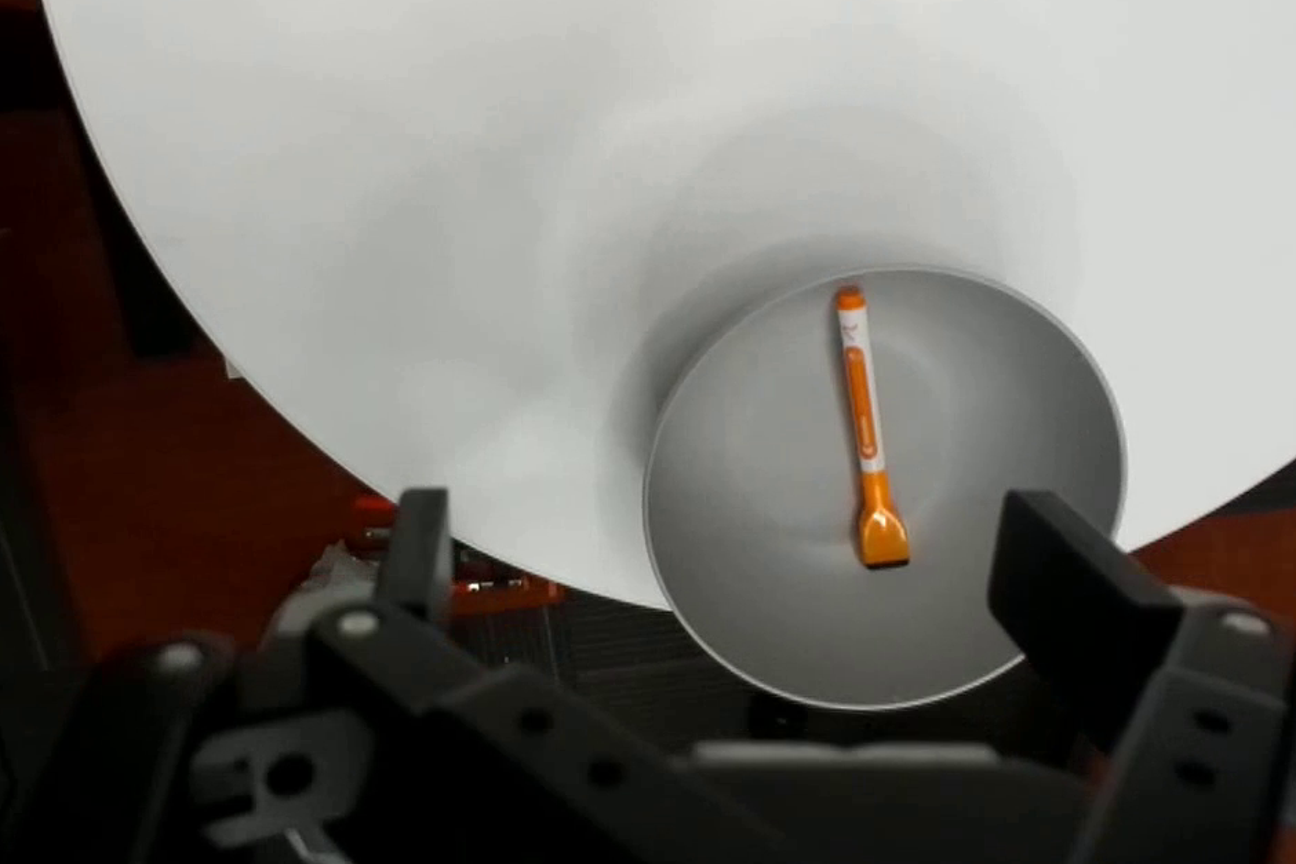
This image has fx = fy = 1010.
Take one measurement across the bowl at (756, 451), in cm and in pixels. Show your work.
True size ≈ 16.4 cm
Opposite edges: (735, 671), (1012, 293)
Size in pixels = sqrt((1012 - 735)^2 + (671 - 293)^2) = 469 px
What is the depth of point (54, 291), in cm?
115.2
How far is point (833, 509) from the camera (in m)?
0.414
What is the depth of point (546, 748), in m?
0.088
